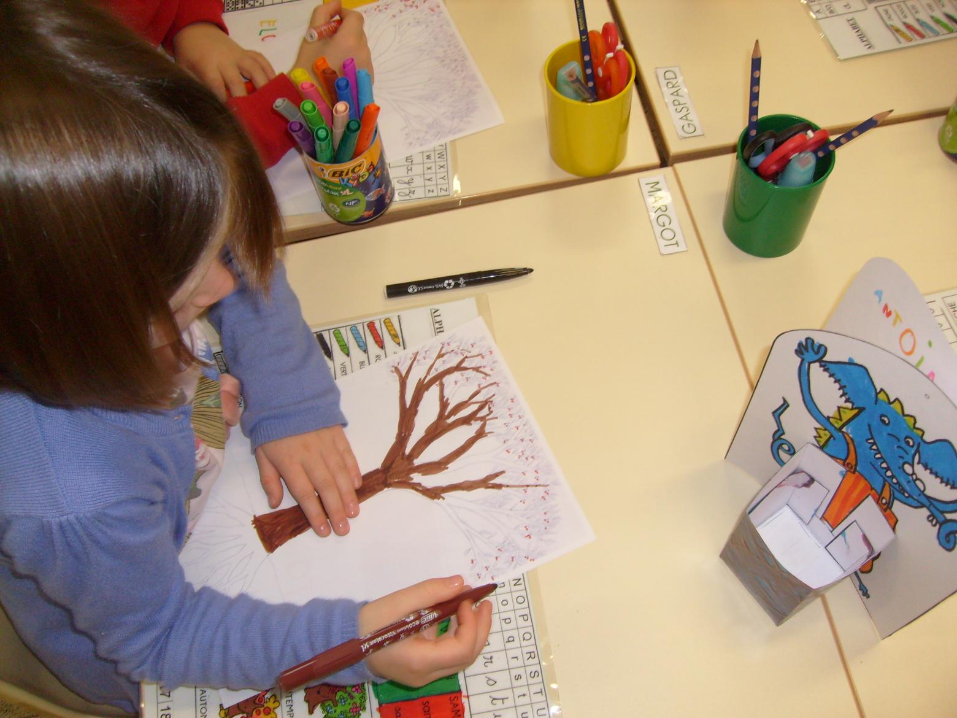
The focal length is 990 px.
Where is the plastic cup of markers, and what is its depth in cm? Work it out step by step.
Position in the image: (770, 202)
Edges: (755, 256), (794, 115)
Size in pixels = sqrt((794 - 755)^2 + (256 - 115)^2) = 146 px
Actual size ≈ 11.1 cm
Depth = focal length * actual size / size in pixels = 990 * 11.1 / 146 = 75.3 cm
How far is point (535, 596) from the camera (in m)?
0.67
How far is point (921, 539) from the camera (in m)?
0.59
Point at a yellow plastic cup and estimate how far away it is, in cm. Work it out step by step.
Position in the image: (586, 121)
Edges: (565, 43), (600, 173)
Size in pixels = sqrt((600 - 565)^2 + (173 - 43)^2) = 135 px
Actual size ≈ 10.9 cm
Depth = focal length * actual size / size in pixels = 990 * 10.9 / 135 = 79.9 cm
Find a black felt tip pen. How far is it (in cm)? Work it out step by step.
Position in the image: (454, 280)
Edges: (386, 292), (531, 269)
Size in pixels = sqrt((531 - 386)^2 + (292 - 269)^2) = 147 px
Actual size ≈ 11.8 cm
Depth = focal length * actual size / size in pixels = 990 * 11.8 / 147 = 79.5 cm
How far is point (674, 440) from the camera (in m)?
0.72
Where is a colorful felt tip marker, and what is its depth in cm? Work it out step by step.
Position in the image: (376, 640)
Edges: (280, 685), (495, 585)
Size in pixels = sqrt((495 - 280)^2 + (685 - 585)^2) = 237 px
Actual size ≈ 15.0 cm
Depth = focal length * actual size / size in pixels = 990 * 15.0 / 237 = 62.7 cm
